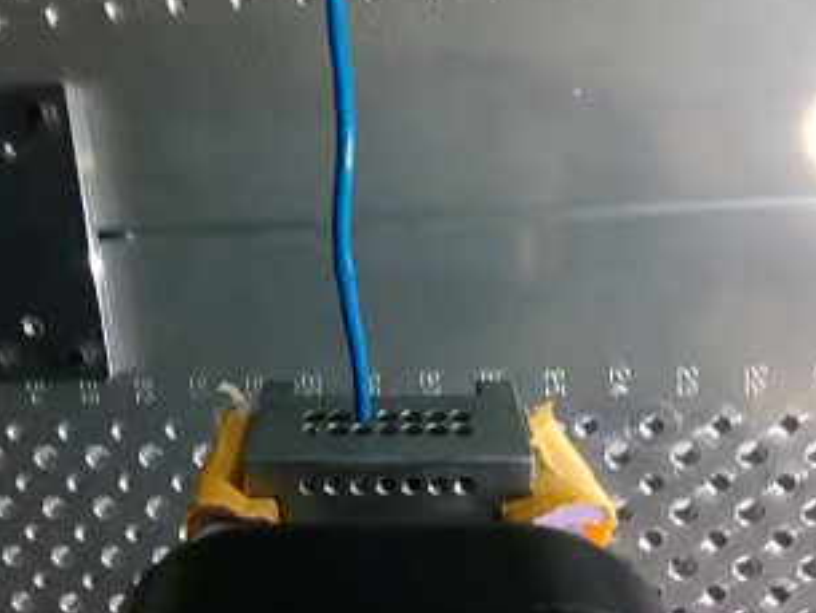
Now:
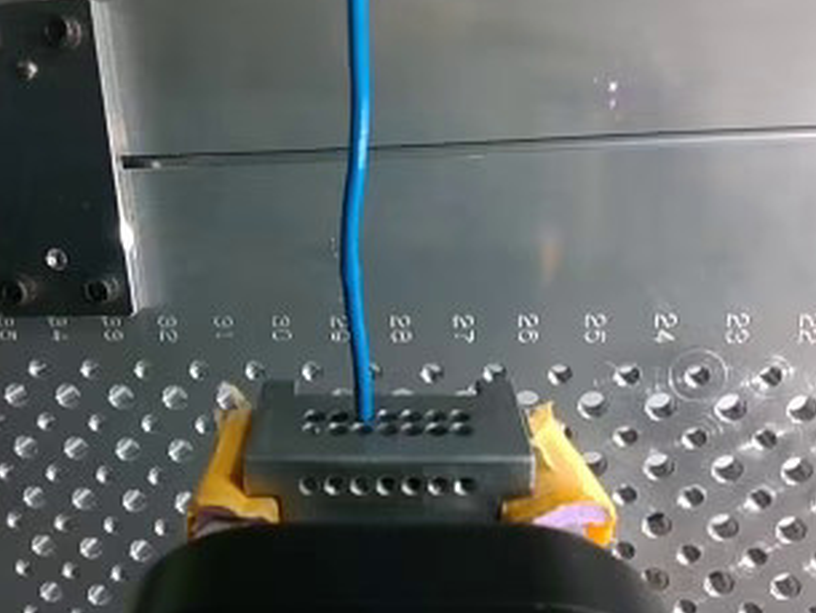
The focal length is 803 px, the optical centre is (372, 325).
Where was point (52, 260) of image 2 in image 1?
[29, 329]
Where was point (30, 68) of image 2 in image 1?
[6, 148]
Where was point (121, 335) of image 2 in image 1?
[98, 398]
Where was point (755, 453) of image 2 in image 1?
[709, 496]
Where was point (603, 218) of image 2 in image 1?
[559, 279]
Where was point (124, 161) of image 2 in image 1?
[99, 234]
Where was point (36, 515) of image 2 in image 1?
[15, 573]
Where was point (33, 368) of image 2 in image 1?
[10, 430]
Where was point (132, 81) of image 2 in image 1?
[106, 156]
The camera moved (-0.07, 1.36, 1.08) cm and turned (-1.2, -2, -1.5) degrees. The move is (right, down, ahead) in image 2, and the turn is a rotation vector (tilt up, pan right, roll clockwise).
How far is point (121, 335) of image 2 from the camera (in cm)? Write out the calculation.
Same point in image 1: (98, 398)
Lens distortion: small
Without the rotation = (98, 398) rotated by (1.2, 2, 1.5) degrees = (128, 374)
Shift in y = 374 - 335 = 39 px
Pixels from centre = 374 - 325 = 49 px
Depth = (focal length * move down - pixels from centre * move ahead) / shift = (803 * 1.36 - 49 * 1.08) / 39 = (1092.08 - 52.92) / 39 = 1039.16 / 39 = 26.6 cm
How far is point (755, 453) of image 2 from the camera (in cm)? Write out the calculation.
Same point in image 1: (709, 496)
Lens distortion: small
Without the rotation = (709, 496) rotated by (1.2, 2, 1.5) degrees = (736, 490)
Shift in y = 490 - 453 = 37 px
Pixels from centre = 490 - 325 = 165 px
Depth = (focal length * move down - pixels from centre * move ahead) / shift = (803 * 1.36 - 165 * 1.08) / 37 = (1092.08 - 178.2) / 37 = 913.88 / 37 = 24.7 cm
